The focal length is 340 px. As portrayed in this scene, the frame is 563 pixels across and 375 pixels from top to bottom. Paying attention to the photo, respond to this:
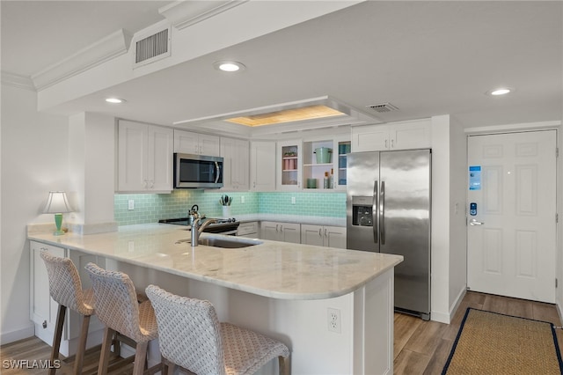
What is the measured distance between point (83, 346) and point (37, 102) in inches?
95.6

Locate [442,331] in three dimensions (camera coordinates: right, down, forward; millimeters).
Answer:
(1570, 1399, 3320)

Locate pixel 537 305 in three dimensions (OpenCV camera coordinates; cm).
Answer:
(304, 140, 405)

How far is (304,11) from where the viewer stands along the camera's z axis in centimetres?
150

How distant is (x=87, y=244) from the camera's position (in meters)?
2.80

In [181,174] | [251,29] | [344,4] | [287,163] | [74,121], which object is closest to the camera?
[344,4]

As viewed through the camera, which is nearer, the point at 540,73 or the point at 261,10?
the point at 261,10

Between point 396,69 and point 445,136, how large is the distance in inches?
68.1

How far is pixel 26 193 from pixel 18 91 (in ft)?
3.15

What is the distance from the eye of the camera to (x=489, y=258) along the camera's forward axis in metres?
4.43

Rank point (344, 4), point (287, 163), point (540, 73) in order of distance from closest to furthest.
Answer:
point (344, 4), point (540, 73), point (287, 163)

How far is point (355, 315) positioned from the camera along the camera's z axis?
177cm

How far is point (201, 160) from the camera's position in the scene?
4.51 metres

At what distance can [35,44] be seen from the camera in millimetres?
2473

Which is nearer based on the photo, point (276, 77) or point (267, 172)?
point (276, 77)

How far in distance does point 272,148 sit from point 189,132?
1.47 metres

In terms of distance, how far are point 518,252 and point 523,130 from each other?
4.91 ft

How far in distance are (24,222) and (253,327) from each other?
8.54ft

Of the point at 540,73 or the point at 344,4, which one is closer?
the point at 344,4

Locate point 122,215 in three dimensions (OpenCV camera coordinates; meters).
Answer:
(-1.89, 0.33, 4.06)

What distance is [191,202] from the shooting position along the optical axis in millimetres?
4902

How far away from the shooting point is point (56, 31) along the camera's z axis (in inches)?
89.0

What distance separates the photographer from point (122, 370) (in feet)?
8.43
